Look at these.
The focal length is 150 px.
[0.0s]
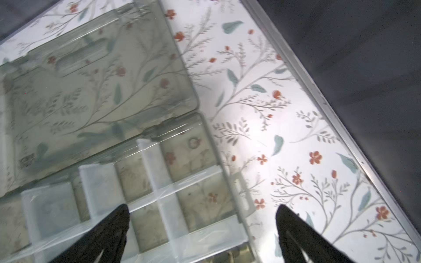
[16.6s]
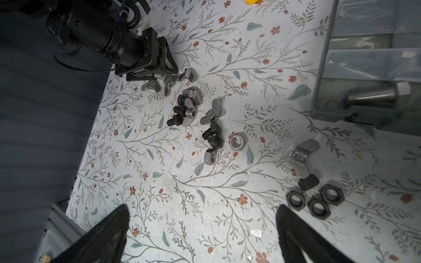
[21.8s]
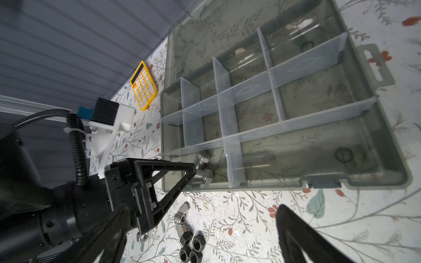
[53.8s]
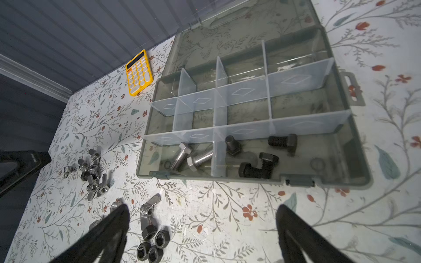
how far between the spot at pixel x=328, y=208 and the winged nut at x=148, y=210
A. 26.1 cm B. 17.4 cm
A.
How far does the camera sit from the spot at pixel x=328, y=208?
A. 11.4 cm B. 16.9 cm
B.
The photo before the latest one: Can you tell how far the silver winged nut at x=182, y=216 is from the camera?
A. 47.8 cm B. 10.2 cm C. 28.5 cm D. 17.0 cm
C.
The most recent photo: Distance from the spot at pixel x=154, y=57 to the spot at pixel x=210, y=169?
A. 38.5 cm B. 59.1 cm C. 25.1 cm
A.
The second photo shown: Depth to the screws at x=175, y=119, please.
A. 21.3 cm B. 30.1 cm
B.
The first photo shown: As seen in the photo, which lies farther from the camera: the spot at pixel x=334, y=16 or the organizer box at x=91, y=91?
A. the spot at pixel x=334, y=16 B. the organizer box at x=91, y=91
B.
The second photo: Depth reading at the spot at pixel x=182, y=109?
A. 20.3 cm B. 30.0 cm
B.
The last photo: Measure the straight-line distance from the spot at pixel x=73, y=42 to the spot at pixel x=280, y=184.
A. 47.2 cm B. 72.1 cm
B.
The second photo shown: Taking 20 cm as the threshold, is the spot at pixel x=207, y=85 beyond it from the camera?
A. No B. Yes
B.
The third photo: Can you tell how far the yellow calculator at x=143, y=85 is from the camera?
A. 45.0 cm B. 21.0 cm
A.
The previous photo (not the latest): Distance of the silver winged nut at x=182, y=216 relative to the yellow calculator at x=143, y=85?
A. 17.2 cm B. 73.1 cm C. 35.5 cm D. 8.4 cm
C.
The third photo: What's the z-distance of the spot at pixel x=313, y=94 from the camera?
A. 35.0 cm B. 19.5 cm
B.
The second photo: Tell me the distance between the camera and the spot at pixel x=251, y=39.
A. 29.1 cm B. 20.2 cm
A.
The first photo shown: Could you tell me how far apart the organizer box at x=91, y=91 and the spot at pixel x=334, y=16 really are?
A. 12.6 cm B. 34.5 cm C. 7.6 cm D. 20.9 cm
B.
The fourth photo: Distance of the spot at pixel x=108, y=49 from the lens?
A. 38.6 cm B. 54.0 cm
B.
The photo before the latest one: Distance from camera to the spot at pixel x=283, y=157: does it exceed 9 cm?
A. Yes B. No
A.
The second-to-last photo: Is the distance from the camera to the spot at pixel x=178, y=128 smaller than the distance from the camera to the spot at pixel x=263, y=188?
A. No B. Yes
A.
